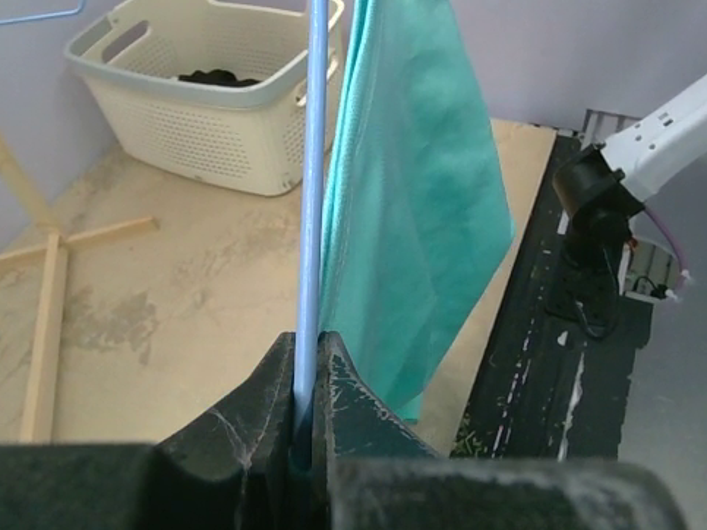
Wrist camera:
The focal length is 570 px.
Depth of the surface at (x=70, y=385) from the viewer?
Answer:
Around 66.8 cm.
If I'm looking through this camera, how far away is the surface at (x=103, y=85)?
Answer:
Around 79.0 cm.
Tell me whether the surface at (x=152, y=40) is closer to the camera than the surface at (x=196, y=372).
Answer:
No.
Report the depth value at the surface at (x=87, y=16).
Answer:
Around 86.9 cm.
